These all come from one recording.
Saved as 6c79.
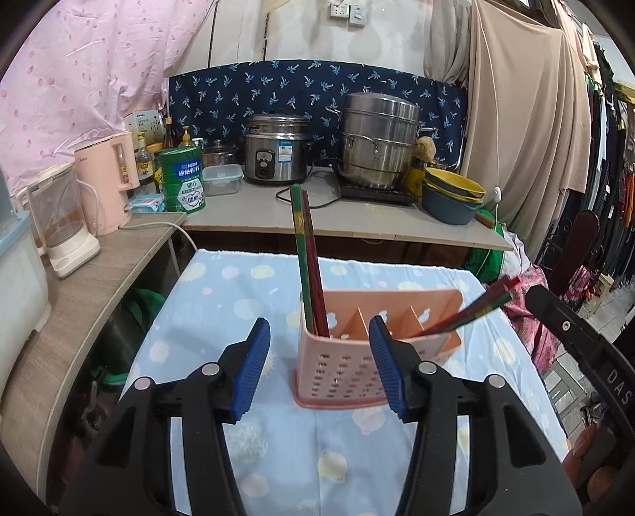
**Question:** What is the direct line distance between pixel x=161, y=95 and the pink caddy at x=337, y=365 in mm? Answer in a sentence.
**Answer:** The distance from pixel x=161, y=95 to the pink caddy at x=337, y=365 is 1291 mm.

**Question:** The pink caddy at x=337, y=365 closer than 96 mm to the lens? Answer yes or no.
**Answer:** No.

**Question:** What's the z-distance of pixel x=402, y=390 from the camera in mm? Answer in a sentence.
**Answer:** The z-distance from the camera to pixel x=402, y=390 is 67 mm.

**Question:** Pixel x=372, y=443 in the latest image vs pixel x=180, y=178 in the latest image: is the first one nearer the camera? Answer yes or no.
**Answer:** Yes.

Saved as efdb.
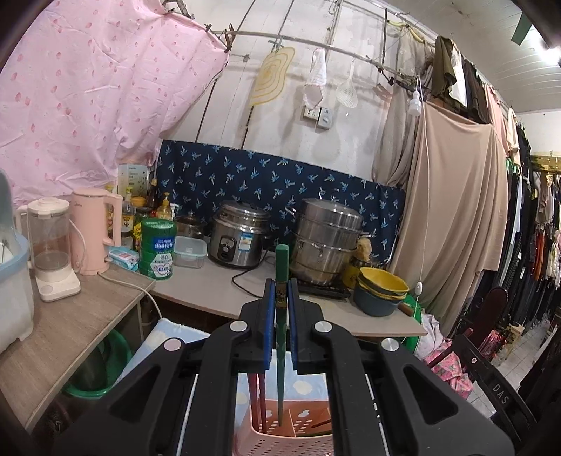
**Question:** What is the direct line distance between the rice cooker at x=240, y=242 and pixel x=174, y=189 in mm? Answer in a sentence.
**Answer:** A string stretched from the rice cooker at x=240, y=242 to pixel x=174, y=189 would measure 582 mm.

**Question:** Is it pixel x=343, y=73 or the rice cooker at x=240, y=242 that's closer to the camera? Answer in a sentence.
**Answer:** Between the rice cooker at x=240, y=242 and pixel x=343, y=73, the nearer to the camera turns out to be the rice cooker at x=240, y=242.

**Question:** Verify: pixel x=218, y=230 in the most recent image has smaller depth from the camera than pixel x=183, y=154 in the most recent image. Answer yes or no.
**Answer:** Yes.

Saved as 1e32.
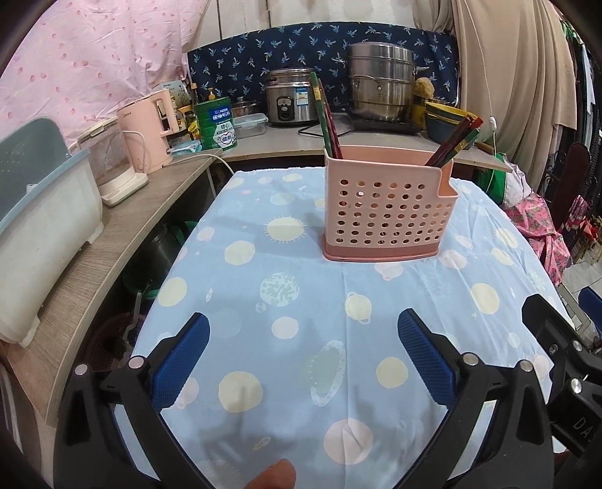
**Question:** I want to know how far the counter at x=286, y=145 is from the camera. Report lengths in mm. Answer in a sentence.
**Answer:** The camera depth at the counter at x=286, y=145 is 697 mm.

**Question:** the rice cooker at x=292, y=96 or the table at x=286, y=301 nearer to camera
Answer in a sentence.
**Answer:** Comparing the rice cooker at x=292, y=96 and the table at x=286, y=301, the smaller distance from the camera belongs to the table.

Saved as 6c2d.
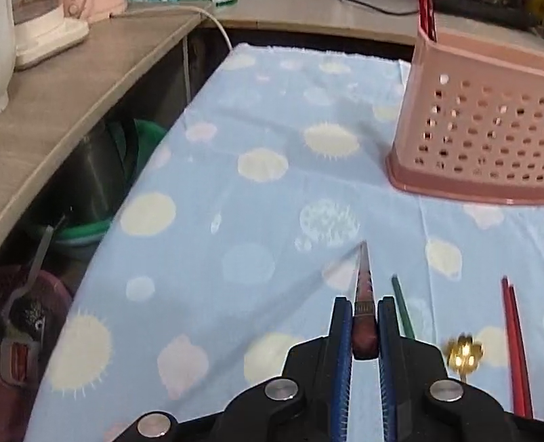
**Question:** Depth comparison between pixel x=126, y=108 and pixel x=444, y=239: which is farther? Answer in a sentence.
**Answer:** Given pixel x=126, y=108 and pixel x=444, y=239, the farther one from the lens is pixel x=126, y=108.

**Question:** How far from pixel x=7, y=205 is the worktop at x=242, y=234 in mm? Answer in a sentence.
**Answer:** The estimated distance from pixel x=7, y=205 to the worktop at x=242, y=234 is 207 mm.

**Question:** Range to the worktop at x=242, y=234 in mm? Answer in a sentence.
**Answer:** From where the picture was taken, the worktop at x=242, y=234 is about 341 mm away.

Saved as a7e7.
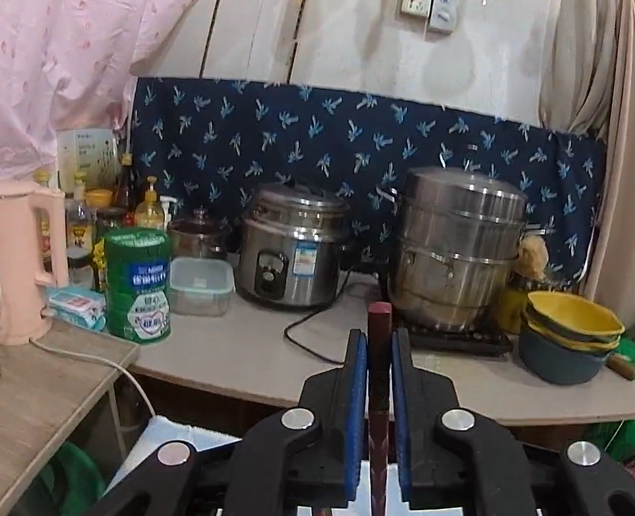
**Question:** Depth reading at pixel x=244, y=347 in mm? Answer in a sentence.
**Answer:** In camera coordinates, pixel x=244, y=347 has a depth of 745 mm.

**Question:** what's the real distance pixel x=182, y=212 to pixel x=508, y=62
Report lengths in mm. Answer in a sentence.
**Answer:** The straight-line distance between pixel x=182, y=212 and pixel x=508, y=62 is 1114 mm.

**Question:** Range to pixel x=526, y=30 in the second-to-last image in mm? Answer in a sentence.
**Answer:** Pixel x=526, y=30 in the second-to-last image is at a depth of 790 mm.

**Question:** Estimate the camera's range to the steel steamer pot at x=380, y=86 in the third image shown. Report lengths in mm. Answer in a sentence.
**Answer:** The distance between the camera and the steel steamer pot at x=380, y=86 in the third image shown comes out to 655 mm.

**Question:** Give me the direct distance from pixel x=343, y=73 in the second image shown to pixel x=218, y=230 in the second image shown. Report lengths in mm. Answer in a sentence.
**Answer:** As the crow flies, pixel x=343, y=73 in the second image shown to pixel x=218, y=230 in the second image shown is 1229 mm.

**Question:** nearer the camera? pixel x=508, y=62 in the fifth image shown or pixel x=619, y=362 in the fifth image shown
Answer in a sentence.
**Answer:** Of pixel x=508, y=62 in the fifth image shown and pixel x=619, y=362 in the fifth image shown, nearest the camera position is pixel x=619, y=362 in the fifth image shown.

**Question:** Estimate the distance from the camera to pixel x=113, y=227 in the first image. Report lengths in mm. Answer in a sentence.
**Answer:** Along the camera's viewing axis, pixel x=113, y=227 in the first image is 465 mm out.

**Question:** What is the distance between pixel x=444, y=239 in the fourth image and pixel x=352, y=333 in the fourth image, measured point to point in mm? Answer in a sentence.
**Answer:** The segment joining pixel x=444, y=239 in the fourth image and pixel x=352, y=333 in the fourth image has a length of 259 mm.

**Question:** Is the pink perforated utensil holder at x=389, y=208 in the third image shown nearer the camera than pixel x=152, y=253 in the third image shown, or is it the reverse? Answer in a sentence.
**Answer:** Between the pink perforated utensil holder at x=389, y=208 in the third image shown and pixel x=152, y=253 in the third image shown, the one closer to the camera is the pink perforated utensil holder at x=389, y=208 in the third image shown.

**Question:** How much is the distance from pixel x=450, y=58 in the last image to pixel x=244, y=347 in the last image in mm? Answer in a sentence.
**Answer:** The 3D distance between pixel x=450, y=58 in the last image and pixel x=244, y=347 in the last image comes to 1005 mm.

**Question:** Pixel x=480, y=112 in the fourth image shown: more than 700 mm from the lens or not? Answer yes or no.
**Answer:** No.

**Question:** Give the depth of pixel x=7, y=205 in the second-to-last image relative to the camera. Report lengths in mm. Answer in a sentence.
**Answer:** Pixel x=7, y=205 in the second-to-last image sits 301 mm from the camera.

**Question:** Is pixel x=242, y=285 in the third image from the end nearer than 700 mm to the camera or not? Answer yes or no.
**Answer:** Yes.

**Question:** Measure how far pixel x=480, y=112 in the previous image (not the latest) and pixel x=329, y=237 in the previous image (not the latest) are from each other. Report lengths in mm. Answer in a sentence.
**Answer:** The distance from pixel x=480, y=112 in the previous image (not the latest) to pixel x=329, y=237 in the previous image (not the latest) is 167 mm.

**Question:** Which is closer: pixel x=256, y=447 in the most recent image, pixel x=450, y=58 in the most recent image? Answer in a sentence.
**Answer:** Of pixel x=450, y=58 in the most recent image and pixel x=256, y=447 in the most recent image, the one nearer the lens is pixel x=256, y=447 in the most recent image.

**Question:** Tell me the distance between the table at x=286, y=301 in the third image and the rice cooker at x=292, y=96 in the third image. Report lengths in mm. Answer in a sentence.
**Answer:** In the real scene, the table at x=286, y=301 in the third image and the rice cooker at x=292, y=96 in the third image are separated by 825 mm, point to point.

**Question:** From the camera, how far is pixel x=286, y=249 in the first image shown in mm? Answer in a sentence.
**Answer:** The range from the camera to pixel x=286, y=249 in the first image shown is 666 mm.

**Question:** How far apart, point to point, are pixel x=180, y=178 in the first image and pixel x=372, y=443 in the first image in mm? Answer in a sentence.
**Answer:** Pixel x=180, y=178 in the first image and pixel x=372, y=443 in the first image are 697 mm apart.

